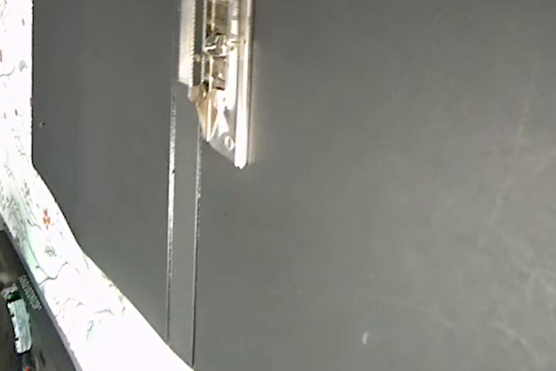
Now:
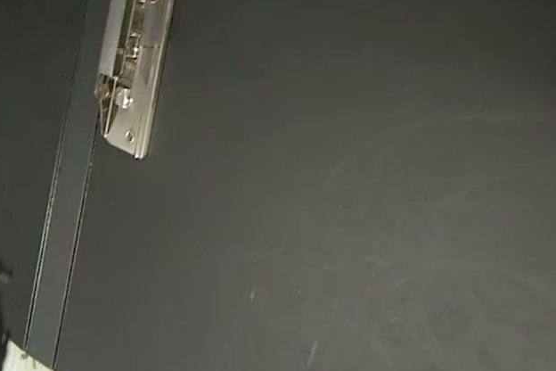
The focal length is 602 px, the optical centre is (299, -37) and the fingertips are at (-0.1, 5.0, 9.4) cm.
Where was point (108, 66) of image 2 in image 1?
[187, 73]
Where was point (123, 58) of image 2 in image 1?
[208, 60]
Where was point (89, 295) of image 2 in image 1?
[212, 302]
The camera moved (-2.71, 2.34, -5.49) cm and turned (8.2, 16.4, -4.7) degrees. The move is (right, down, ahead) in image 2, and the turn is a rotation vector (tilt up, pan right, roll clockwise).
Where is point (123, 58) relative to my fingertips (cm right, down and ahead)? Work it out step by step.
Same point in image 1: (208, 60)
Lens distortion: small
Without the rotation = (208, 60) rotated by (-8.2, -16.4, 4.7) degrees = (-2, 149)
Shift in x = -2 − 123 = -125 px
Pixels from centre = -2 − 299 = -301 px
Depth = (focal length × move right − pixels from centre × move ahead) / shift = (602 × (-2.71) − (-301) × (-5.49)) / (-125) = (-1631.42 − 1652.49) / (-125) = -3283.91 / (-125) = 26.3 cm
Right of the camera ≈ -7.7 cm
Down from the camera ≈ 3.9 cm
Offset = (right, down, depth) − fingertips = (-7.7, 3.9, 26.3) − (-0.1, 5.0, 9.4) = (-7.6, -1.1, 16.9) cm
Between the fingers? no
